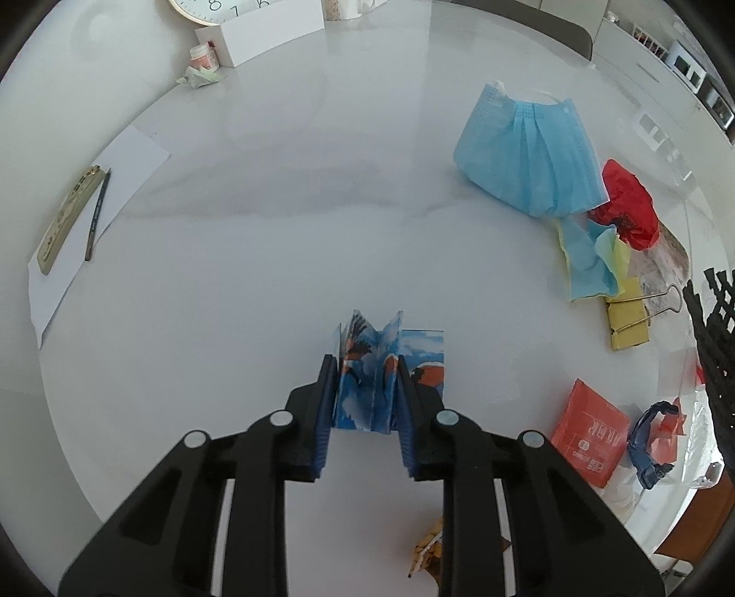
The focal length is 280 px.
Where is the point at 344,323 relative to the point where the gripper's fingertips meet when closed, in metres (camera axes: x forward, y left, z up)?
(0.028, 0.012, 0.022)

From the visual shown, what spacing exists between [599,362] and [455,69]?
36.3 centimetres

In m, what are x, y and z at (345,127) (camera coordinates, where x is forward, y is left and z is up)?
(0.213, 0.017, 0.150)

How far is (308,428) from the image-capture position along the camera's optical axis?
73 millimetres

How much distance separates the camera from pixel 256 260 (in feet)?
0.566

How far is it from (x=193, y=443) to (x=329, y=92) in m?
0.310

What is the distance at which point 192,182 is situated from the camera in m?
0.201

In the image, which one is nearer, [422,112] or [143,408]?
[143,408]

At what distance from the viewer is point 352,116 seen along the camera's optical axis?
0.219 meters

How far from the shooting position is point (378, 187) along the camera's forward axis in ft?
0.621

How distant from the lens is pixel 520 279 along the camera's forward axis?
165 millimetres

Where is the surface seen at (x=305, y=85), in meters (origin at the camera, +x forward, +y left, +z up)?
(0.244, 0.066, 0.240)

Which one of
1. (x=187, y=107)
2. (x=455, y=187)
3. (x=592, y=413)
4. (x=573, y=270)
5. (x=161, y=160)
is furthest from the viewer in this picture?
(x=187, y=107)

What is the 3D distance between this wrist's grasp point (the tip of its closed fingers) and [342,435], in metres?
0.041

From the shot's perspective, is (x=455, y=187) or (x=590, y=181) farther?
(x=455, y=187)

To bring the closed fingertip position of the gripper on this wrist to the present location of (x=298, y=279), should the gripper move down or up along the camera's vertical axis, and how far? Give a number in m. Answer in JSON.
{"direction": "up", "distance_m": 0.047}

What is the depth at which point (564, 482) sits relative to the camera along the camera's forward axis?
4.4 cm

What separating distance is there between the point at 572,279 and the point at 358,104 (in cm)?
24.2

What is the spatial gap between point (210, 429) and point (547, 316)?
22.3 centimetres

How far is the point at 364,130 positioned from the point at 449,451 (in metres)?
0.238

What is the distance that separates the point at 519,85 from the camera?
0.832 feet

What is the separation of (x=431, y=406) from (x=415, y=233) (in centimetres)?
12.1

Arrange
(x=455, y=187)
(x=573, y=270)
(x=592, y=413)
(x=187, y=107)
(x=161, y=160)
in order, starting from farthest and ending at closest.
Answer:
(x=187, y=107) > (x=161, y=160) > (x=455, y=187) > (x=573, y=270) > (x=592, y=413)

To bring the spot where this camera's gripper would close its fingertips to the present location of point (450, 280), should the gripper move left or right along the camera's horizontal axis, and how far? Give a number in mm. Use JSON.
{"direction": "right", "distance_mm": 52}

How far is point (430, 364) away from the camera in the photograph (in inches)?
4.68

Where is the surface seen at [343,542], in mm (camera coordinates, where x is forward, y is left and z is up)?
(117, 12, -138)

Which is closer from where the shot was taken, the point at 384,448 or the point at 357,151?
the point at 384,448
